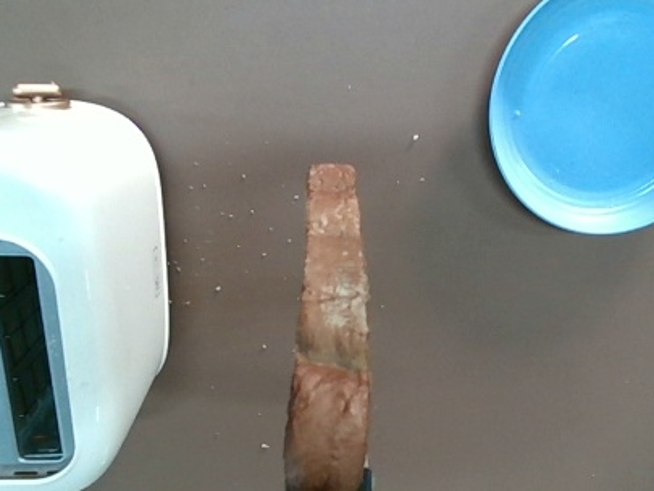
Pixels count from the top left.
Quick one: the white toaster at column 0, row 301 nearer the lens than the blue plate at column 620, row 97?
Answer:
Yes
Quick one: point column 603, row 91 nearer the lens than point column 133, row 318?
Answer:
No
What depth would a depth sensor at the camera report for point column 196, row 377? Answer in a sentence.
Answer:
Seen from the camera, point column 196, row 377 lies at a depth of 0.541 metres.
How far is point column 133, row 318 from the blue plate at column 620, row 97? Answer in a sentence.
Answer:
The real-world distance between point column 133, row 318 and the blue plate at column 620, row 97 is approximately 0.391 metres.
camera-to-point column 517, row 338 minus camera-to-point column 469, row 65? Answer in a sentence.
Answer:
Seen from the camera, point column 517, row 338 lies further off than point column 469, row 65 by about 0.072 metres.
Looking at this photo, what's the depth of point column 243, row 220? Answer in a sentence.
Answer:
From the lens, point column 243, row 220 is about 0.500 metres away.
